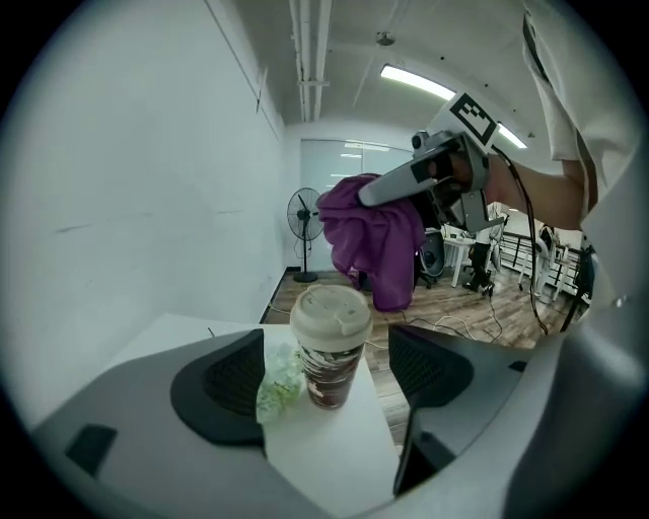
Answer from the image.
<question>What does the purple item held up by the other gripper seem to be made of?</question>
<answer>It seems to be made of soft fabric.</answer>
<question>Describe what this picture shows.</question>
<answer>A wide-angle view past a gripper's dark-padded jaws shows a lidded drink cup on a white table, while another hand-held gripper holds up a purple cloth in a white-walled room with a standing fan.</answer>
<question>Estimate how far from the lens the cup at x=330, y=344 is.</question>
<answer>0.13 metres.</answer>
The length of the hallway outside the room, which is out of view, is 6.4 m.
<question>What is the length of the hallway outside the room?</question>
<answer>6.4 m</answer>
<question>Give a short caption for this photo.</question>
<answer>Gripper reaching toward a lidded cup</answer>
